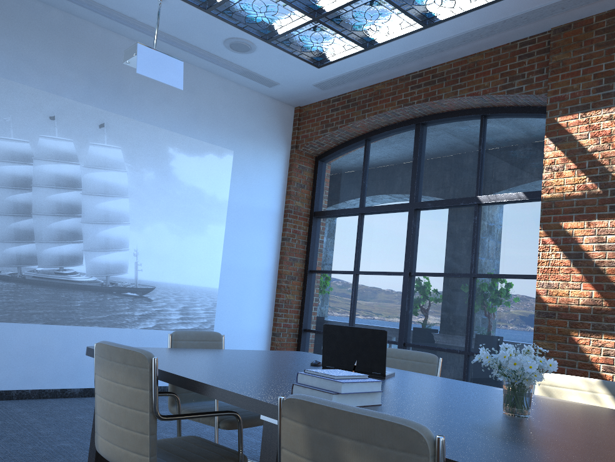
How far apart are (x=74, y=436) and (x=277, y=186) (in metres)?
4.36

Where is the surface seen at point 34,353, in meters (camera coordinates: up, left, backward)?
(-1.23, 2.76, -5.56)

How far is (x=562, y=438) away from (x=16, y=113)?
5.59 m

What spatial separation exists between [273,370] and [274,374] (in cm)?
14

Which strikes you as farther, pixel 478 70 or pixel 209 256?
pixel 209 256

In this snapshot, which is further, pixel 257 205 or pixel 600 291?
pixel 257 205

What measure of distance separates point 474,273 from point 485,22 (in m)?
2.51

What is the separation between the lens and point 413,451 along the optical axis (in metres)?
1.33

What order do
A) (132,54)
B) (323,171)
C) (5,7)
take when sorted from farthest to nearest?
1. (323,171)
2. (5,7)
3. (132,54)

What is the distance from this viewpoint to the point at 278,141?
7.81 metres

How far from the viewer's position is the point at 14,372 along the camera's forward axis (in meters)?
5.43

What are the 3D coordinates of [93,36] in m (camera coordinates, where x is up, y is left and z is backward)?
(2.10, 2.32, -6.12)

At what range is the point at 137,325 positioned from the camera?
6.30m

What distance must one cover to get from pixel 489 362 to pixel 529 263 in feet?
11.7

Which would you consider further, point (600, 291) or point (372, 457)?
point (600, 291)

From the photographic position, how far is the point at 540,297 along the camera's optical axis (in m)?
4.91

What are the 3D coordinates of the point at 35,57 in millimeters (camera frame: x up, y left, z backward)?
(1751, 2754, -5711)

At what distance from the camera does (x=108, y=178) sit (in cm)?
616

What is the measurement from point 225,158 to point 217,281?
158 centimetres

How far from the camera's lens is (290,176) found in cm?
785

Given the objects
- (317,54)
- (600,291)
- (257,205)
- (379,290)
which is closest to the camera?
(600,291)

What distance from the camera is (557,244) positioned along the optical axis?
488cm

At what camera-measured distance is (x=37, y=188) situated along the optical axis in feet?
18.6
